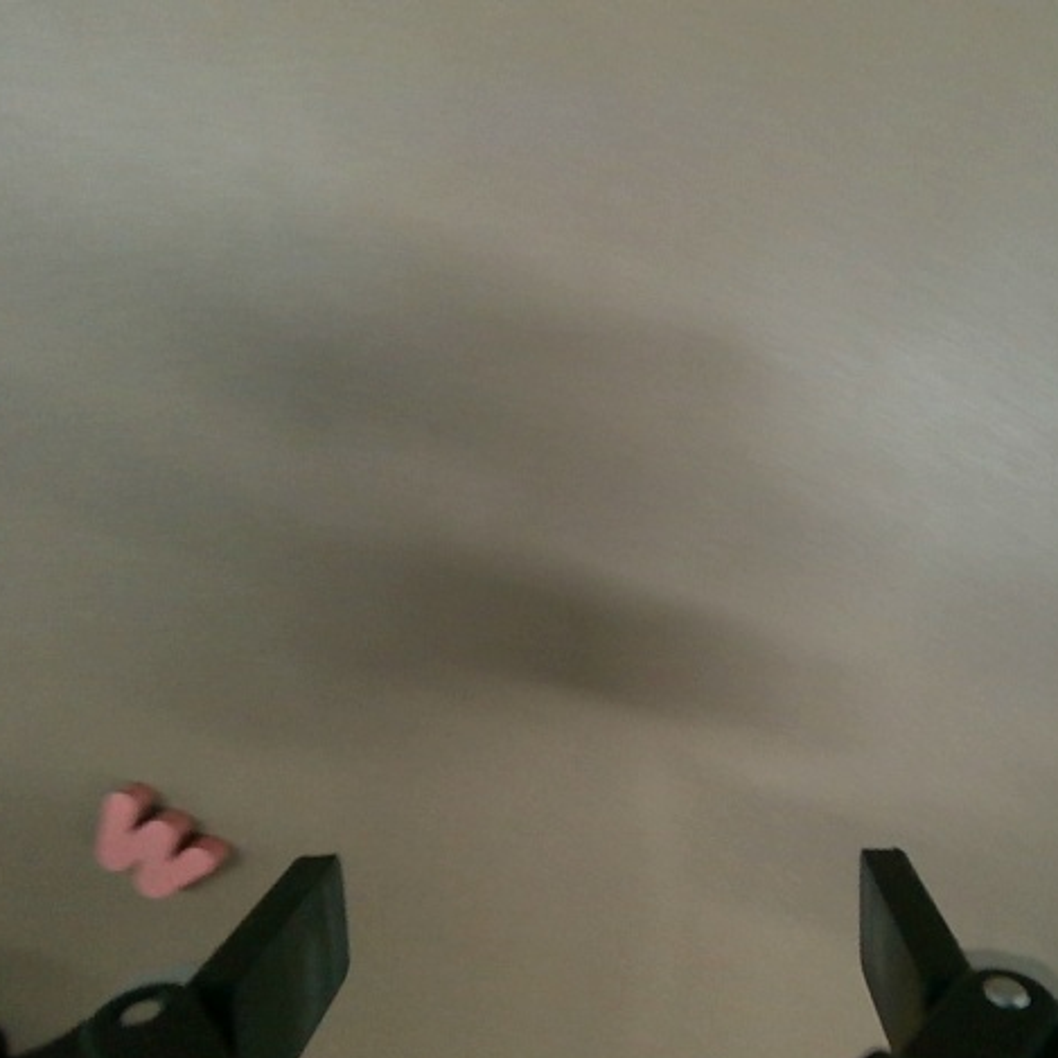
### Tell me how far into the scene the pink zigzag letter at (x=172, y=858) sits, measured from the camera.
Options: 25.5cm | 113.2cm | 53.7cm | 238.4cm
25.5cm

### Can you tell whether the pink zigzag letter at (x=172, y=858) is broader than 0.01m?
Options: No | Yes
Yes

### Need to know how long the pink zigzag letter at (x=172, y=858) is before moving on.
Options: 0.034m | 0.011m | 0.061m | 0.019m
0.034m

